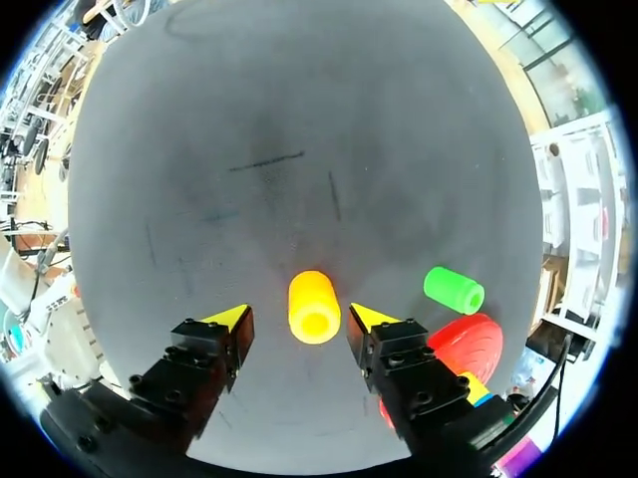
Please report the distance between the lens and the orange cylinder near [316, 306].
1) 9.7 cm
2) 16.4 cm
3) 46.9 cm
4) 27.7 cm

1

Please report the distance between the lens and the spot at pixel [348, 346].
1) 15.2 cm
2) 10.8 cm
3) 21.3 cm

1

Please report the distance between the lens and the spot at pixel [347, 262].
1) 6.2 cm
2) 9.5 cm
3) 4.0 cm
4) 14.7 cm

4

Please report the distance between the lens and the spot at pixel [381, 189].
1) 26.1 cm
2) 47.1 cm
3) 14.4 cm

3

Please report the distance between the lens and the spot at pixel [482, 205].
1) 7.1 cm
2) 14.5 cm
3) 60.4 cm
4) 29.6 cm

2

Please report the distance between the lens and the spot at pixel [379, 217].
1) 14.6 cm
2) 8.3 cm

1

Say the depth of the spot at pixel [471, 141].
1) 14.1 cm
2) 3.2 cm
3) 6.7 cm

1

